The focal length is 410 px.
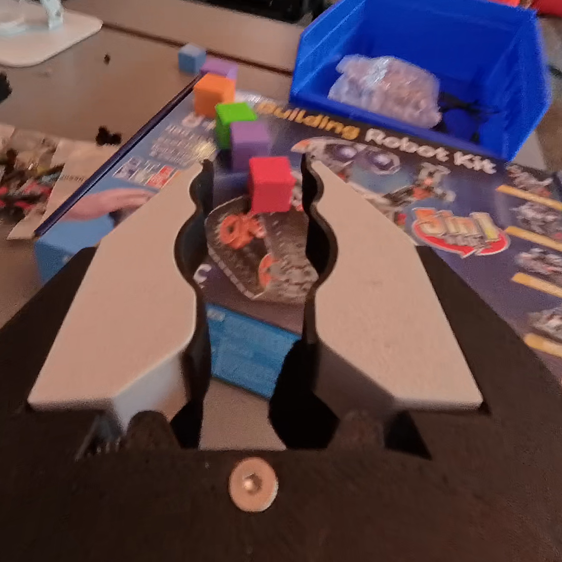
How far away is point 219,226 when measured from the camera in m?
0.243

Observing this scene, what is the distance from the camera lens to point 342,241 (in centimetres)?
9.6

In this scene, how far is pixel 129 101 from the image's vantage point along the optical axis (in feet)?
1.335

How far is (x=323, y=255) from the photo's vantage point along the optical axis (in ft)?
0.339

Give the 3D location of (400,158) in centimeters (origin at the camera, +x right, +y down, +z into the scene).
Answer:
(9.4, -10.1, 31.5)

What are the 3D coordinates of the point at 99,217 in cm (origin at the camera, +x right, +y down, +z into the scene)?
(-11.0, -4.1, 23.5)

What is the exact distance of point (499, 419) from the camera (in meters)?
0.068

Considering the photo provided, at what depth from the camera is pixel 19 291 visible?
0.867 feet

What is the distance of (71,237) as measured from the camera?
224 millimetres

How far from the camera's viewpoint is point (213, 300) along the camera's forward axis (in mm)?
215

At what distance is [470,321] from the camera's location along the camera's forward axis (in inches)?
3.19

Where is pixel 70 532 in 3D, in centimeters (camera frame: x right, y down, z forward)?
(-2.4, 2.7, 5.0)
